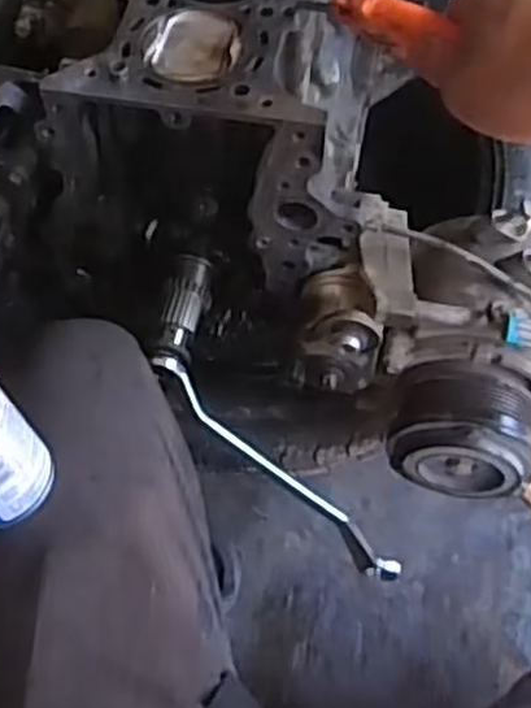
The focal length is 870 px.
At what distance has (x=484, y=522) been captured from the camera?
88.9cm

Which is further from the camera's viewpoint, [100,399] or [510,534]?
[510,534]

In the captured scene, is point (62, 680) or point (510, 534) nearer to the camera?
point (62, 680)

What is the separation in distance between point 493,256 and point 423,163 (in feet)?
0.770

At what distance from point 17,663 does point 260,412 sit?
0.316 m

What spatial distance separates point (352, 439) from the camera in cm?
76.2

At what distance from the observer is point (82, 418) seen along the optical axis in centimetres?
57.6

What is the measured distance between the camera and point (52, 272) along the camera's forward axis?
0.723m

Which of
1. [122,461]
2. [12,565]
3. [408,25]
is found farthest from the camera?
[122,461]

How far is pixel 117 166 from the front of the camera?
0.623 m

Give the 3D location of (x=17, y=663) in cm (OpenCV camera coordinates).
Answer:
(-14.0, 17.2, 48.1)

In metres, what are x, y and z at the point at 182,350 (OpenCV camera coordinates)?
(-0.066, -0.004, 0.669)

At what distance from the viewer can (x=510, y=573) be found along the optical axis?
2.874 feet

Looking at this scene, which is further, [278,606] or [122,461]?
[278,606]

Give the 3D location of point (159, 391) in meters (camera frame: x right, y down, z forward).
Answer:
(-0.081, 0.027, 0.641)

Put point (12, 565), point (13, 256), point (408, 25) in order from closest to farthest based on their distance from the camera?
1. point (408, 25)
2. point (12, 565)
3. point (13, 256)

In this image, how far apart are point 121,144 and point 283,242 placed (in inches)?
5.44

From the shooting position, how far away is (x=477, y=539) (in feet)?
2.894

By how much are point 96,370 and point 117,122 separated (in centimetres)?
17.4

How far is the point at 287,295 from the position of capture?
2.292 ft

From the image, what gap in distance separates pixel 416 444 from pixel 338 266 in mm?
144

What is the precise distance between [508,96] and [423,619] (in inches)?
23.44

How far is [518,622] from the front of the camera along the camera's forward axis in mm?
860
